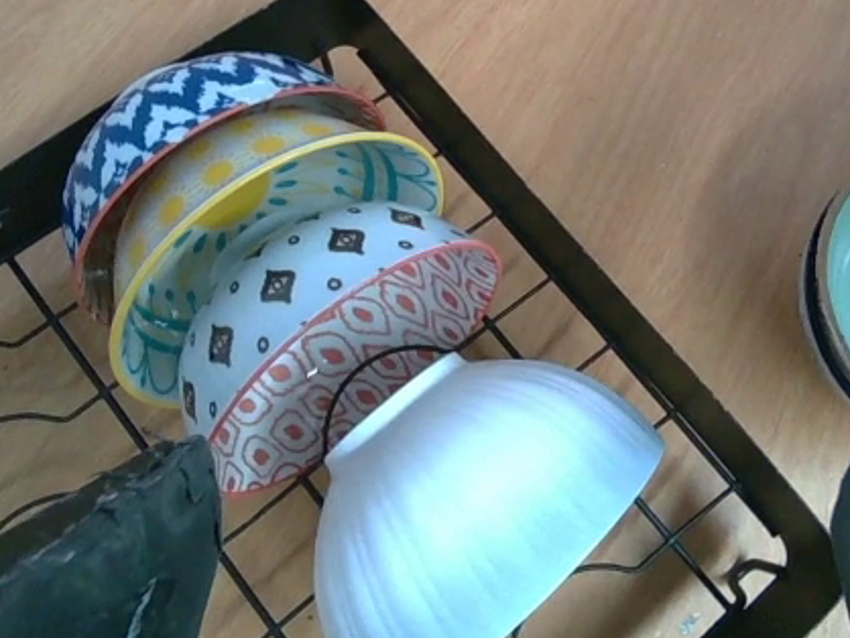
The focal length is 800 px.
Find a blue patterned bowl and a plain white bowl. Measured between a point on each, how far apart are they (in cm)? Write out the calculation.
Blue patterned bowl: pixel (171, 102), depth: about 23.2 cm
Plain white bowl: pixel (478, 486), depth: about 20.4 cm
Gap in the image plane: about 13.7 cm
Depth gap = 23.2 - 20.4 = 2.8 cm
Distance = sqrt(gap in the image plane^2 + depth gap^2) = sqrt(13.7^2 + 2.8^2) = 14.0 cm
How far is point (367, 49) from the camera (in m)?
0.331
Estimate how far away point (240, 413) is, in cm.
27.9
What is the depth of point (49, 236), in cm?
31.4
